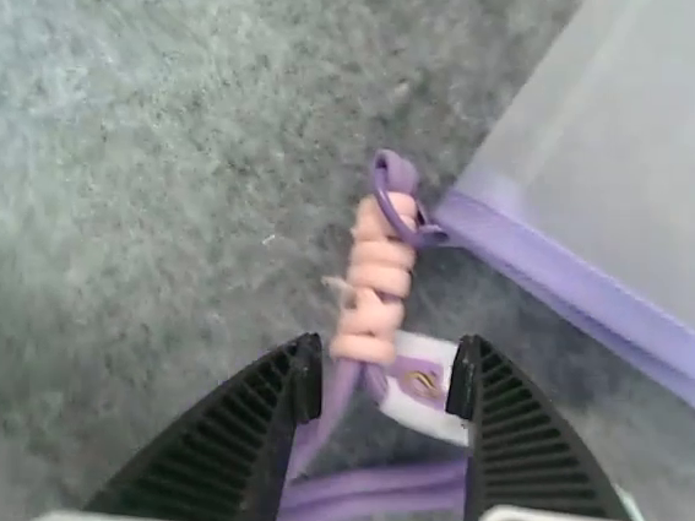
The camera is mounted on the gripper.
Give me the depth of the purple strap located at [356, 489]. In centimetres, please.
14.7 centimetres.

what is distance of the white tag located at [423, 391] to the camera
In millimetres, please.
134 millimetres.

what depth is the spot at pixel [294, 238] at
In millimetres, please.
146 millimetres.

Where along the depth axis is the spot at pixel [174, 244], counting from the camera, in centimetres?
14.5 centimetres.

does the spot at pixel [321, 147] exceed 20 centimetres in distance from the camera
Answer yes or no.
No.

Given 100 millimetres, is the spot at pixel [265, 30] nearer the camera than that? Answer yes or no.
No.

